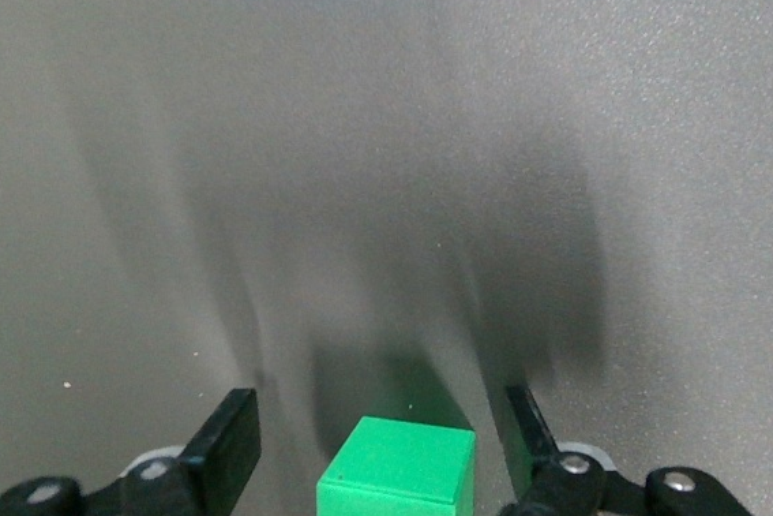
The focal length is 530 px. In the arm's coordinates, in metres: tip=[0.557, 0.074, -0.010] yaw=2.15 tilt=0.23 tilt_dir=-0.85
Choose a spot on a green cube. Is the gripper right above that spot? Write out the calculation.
Green cube: at (394, 492)
Going straight down, the gripper lands at: (381, 431)
Gap right in the image ≈ 0.015 m
Gap up in the image ≈ 0.007 m, after correcting for the viewing angle (in raw pixels, the point is below the landing spot)
Image right, in the arm's axes = (cos(yaw), sin(yaw)) = (cos(2.15), sin(2.15)) = (-0.547, 0.837)
Image up, in the arm's axes = (-sin(yaw), cos(yaw)) = (-0.837, -0.547)
Move = gap right × image right + gap up × image up = 0.015 × (-0.547, 0.837) + 0.007 × (-0.837, -0.547) = (-0.014, 0.009) m
New position = tip + move = (0.557, 0.074) + (-0.014, 0.009) = (0.543, 0.083) m
Distance to move = √((-0.014)² + 0.009²) = 0.017 m
Lined up (within 0.02 m)? 0.017 < 0.02, so yes
